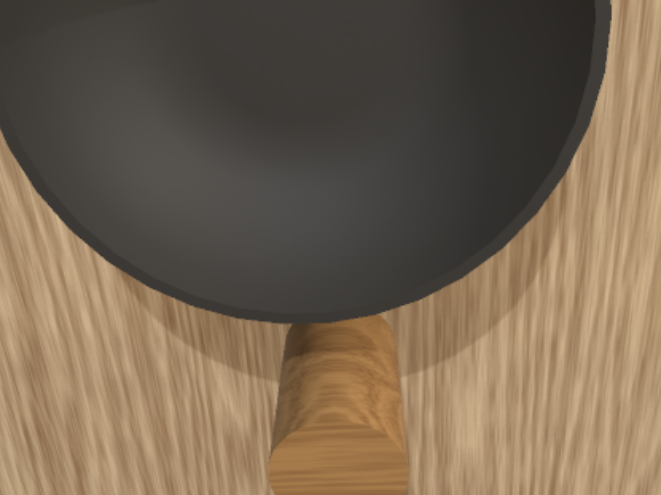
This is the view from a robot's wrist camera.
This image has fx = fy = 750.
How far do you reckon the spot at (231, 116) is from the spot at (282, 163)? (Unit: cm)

around 1.8 cm

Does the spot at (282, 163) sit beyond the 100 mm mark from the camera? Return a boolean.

true

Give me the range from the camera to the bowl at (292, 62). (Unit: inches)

around 7.2 in

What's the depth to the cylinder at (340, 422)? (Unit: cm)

around 17.5 cm

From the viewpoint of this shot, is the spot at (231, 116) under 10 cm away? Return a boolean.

false

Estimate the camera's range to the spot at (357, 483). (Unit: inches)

around 7.2 in

